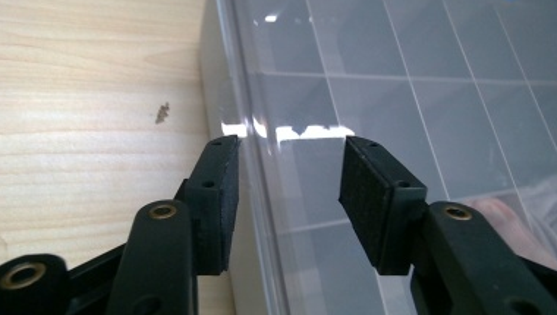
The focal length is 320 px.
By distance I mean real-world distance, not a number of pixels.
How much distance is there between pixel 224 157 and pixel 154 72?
14.4 centimetres

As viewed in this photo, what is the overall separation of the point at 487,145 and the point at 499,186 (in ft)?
0.089

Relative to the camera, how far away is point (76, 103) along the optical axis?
0.180 meters

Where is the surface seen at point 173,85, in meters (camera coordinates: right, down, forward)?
(-0.068, -0.047, 0.206)

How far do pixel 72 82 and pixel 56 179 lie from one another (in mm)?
59

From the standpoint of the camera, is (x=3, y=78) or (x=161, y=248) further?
(x=3, y=78)

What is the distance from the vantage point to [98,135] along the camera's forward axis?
17.9 centimetres

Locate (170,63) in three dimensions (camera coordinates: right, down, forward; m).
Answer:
(-0.072, -0.062, 0.210)

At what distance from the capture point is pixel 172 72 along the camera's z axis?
208mm

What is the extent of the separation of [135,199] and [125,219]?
0.012 meters

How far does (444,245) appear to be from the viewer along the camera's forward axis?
0.063 metres

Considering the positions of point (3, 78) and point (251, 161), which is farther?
point (3, 78)

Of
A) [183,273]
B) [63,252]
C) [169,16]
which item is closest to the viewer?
[183,273]

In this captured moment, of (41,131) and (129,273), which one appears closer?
(129,273)

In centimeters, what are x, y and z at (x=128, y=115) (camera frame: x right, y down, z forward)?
(-9.0, -2.6, 18.9)

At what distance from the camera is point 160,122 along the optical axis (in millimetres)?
195

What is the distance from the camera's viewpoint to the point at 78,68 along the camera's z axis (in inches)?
7.35

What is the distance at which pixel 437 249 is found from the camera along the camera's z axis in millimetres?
66

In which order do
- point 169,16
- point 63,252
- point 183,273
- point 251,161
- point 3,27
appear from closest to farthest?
point 183,273 → point 251,161 → point 63,252 → point 3,27 → point 169,16

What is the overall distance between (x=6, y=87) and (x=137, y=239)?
0.171 metres

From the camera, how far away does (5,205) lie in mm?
152

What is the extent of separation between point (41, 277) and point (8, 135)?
0.152 m

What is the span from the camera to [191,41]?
0.221m
